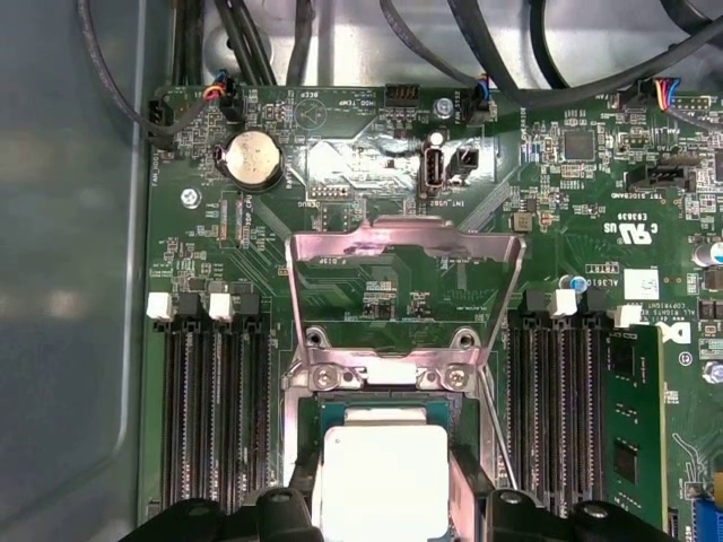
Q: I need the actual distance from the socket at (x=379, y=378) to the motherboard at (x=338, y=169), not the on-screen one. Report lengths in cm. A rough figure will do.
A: I'd say 8 cm.
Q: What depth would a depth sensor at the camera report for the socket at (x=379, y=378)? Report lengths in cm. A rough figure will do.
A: Close to 16 cm.
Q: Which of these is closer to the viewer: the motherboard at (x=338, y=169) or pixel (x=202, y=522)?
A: Pixel (x=202, y=522), by the look of it.
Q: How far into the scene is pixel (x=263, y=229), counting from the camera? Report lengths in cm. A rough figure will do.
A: Close to 17 cm.
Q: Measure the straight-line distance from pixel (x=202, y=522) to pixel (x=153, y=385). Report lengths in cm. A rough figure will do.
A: Approximately 8 cm.
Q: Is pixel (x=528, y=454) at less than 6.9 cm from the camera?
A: no
